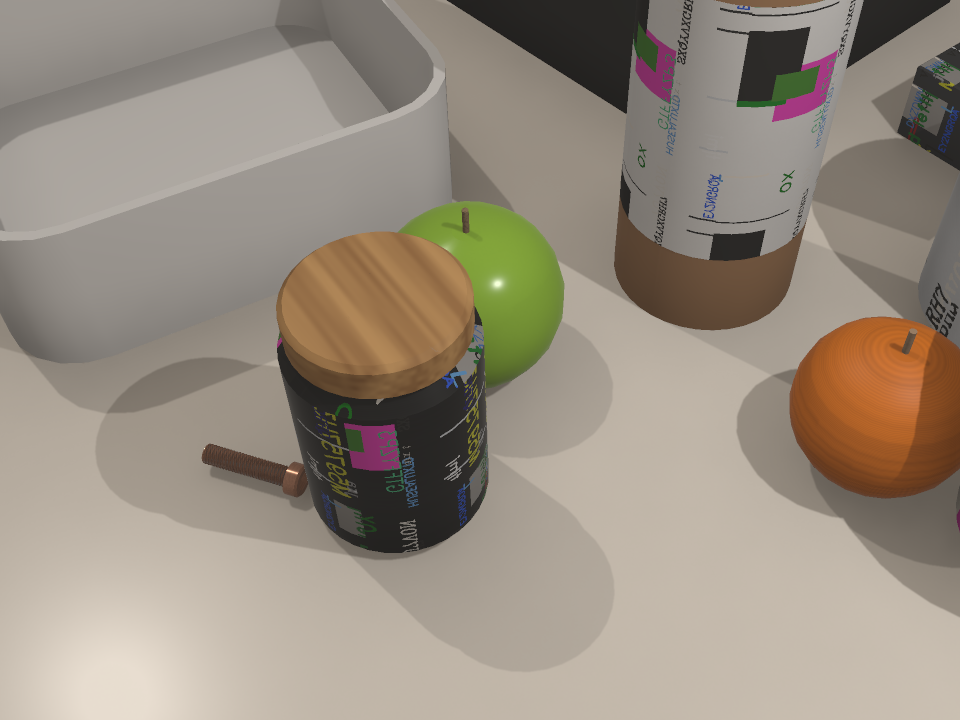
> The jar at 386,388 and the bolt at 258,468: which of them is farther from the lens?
Ranking the jar at 386,388 and the bolt at 258,468 by depth, the farther comes out as the bolt.
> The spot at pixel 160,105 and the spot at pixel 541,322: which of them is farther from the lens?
Ranking the spot at pixel 160,105 and the spot at pixel 541,322 by depth, the farther comes out as the spot at pixel 160,105.
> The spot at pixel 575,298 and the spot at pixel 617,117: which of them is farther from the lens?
Ranking the spot at pixel 575,298 and the spot at pixel 617,117 by depth, the farther comes out as the spot at pixel 617,117.
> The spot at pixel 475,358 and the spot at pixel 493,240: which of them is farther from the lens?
Ranking the spot at pixel 475,358 and the spot at pixel 493,240 by depth, the farther comes out as the spot at pixel 493,240.
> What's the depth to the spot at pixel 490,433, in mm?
Judging by eye, the spot at pixel 490,433 is 437 millimeters from the camera.
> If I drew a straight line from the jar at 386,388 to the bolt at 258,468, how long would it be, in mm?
The actual distance between the jar at 386,388 and the bolt at 258,468 is close to 105 millimeters.
